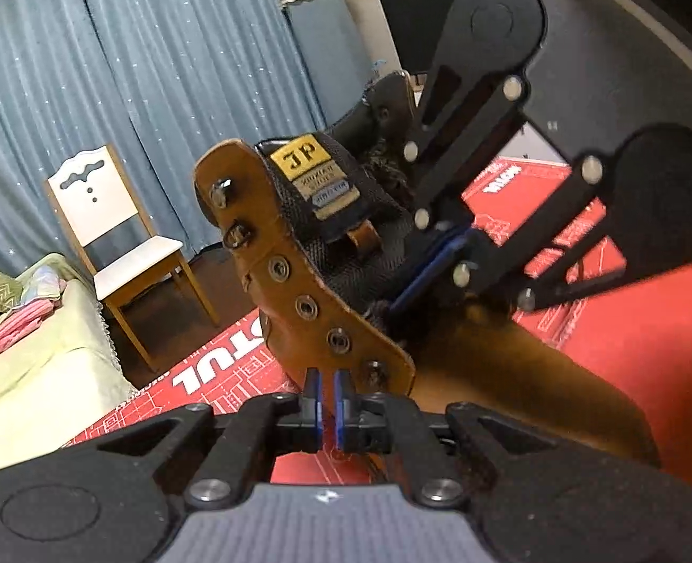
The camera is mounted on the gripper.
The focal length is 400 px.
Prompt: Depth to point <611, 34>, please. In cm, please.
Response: 8.0 centimetres

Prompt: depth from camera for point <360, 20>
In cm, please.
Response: 219.0 centimetres

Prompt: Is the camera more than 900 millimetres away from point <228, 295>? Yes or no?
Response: yes

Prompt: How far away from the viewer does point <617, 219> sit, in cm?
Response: 9.9 centimetres

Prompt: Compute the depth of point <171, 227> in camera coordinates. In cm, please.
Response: 222.5 centimetres

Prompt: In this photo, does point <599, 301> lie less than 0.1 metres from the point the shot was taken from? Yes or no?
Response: no

